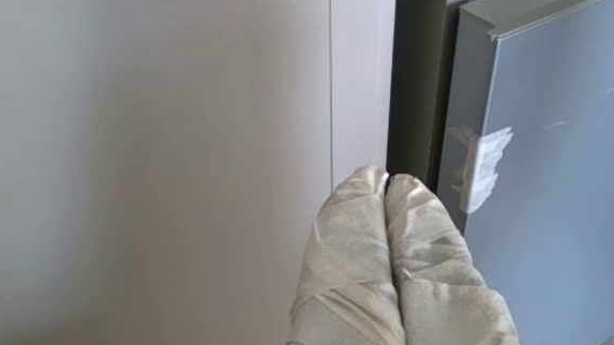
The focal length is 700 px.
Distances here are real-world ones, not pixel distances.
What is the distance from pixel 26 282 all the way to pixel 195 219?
13.8 centimetres

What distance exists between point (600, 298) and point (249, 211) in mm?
672

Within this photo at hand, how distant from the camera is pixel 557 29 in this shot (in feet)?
1.946

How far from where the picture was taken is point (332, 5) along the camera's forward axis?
1.809 feet

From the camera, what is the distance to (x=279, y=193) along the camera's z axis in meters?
0.623

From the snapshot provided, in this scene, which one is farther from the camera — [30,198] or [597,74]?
[597,74]

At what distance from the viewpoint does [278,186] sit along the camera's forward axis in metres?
0.618

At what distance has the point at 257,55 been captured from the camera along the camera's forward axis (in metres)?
0.529

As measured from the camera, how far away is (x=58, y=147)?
18.25 inches

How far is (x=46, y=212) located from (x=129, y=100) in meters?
0.097

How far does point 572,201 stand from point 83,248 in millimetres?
540

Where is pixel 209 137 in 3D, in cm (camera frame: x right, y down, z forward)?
(-7.5, -2.6, 54.0)

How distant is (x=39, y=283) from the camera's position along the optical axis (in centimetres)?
51.1

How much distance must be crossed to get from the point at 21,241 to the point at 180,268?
0.147 meters

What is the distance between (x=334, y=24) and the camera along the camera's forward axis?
560 mm

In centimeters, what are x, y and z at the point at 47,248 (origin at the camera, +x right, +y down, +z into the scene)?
(-18.5, 5.4, 49.9)

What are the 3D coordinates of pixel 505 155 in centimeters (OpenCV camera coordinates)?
(18.3, -1.5, 65.4)

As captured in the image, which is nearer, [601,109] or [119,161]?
[119,161]

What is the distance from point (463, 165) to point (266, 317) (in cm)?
25.1

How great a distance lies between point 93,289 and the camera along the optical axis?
0.547 meters

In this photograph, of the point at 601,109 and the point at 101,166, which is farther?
the point at 601,109
